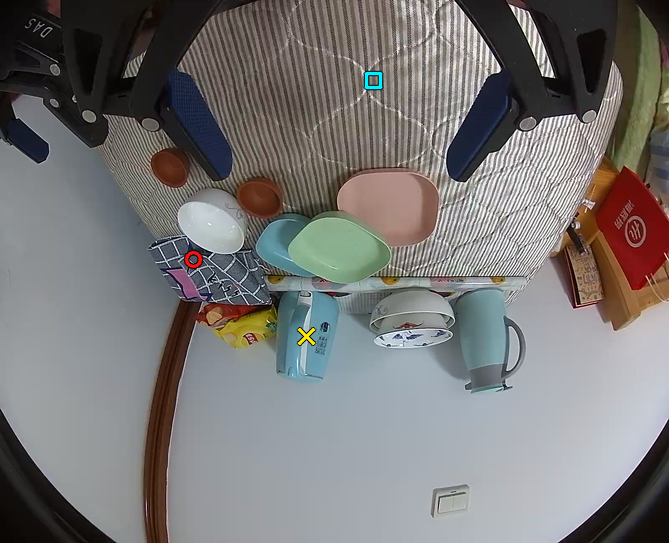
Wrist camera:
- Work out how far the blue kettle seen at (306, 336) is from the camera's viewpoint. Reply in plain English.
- It's about 20.5in away.
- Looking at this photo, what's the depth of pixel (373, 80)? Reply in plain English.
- Somewhere near 9.5in.
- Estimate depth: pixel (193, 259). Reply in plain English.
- Its depth is about 19.6in.
